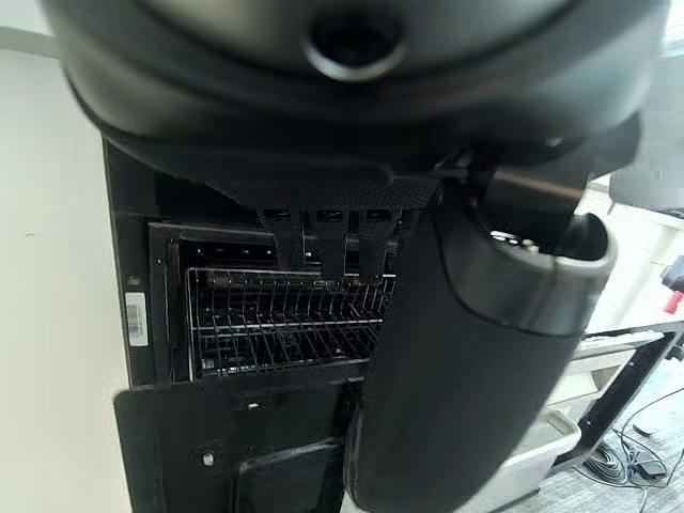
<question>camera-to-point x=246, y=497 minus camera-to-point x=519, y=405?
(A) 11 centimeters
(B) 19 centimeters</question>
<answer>(B)</answer>
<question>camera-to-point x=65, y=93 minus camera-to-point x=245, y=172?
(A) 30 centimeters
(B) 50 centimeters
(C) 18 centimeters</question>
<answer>(C)</answer>
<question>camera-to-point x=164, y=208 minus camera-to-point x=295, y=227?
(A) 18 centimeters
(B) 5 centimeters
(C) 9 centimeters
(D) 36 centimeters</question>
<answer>(A)</answer>
